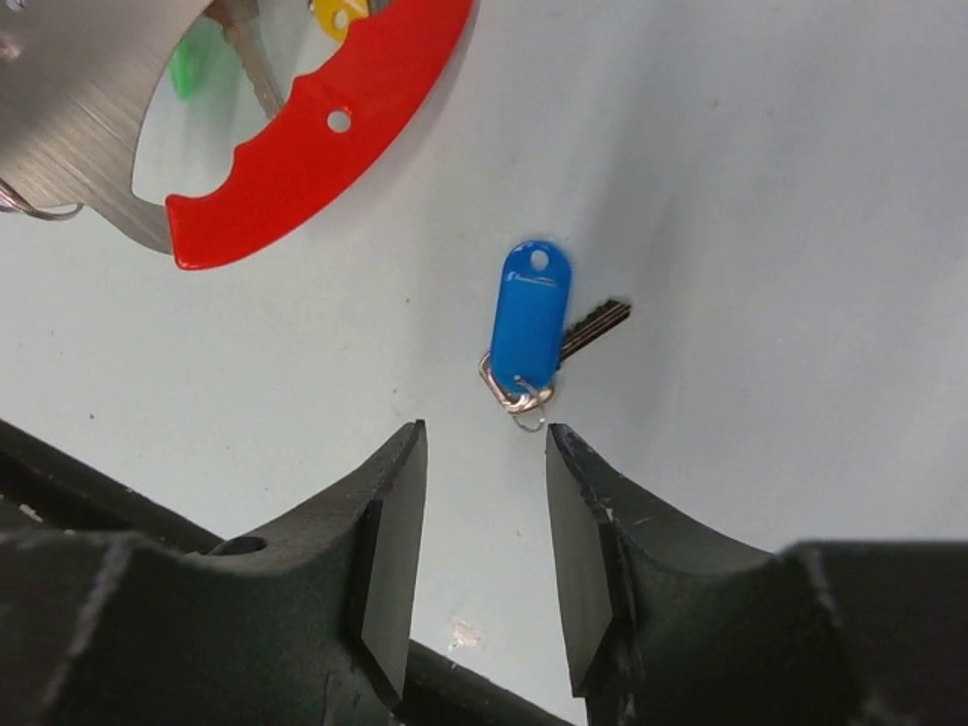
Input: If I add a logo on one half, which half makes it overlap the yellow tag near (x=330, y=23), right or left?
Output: Left
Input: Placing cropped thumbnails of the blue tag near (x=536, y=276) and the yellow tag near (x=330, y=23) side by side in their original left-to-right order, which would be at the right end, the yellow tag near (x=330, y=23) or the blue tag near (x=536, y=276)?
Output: The blue tag
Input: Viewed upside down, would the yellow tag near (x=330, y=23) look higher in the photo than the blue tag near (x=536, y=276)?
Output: No
